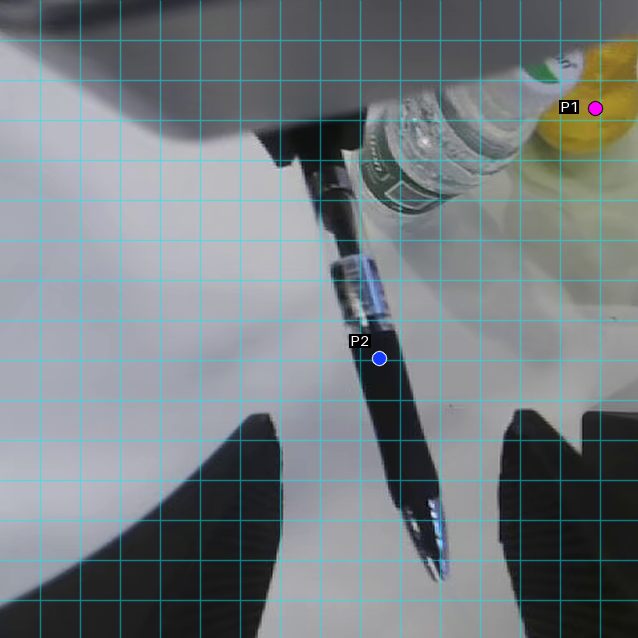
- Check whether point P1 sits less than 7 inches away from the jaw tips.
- No
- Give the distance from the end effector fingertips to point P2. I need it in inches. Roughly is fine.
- 2 inches
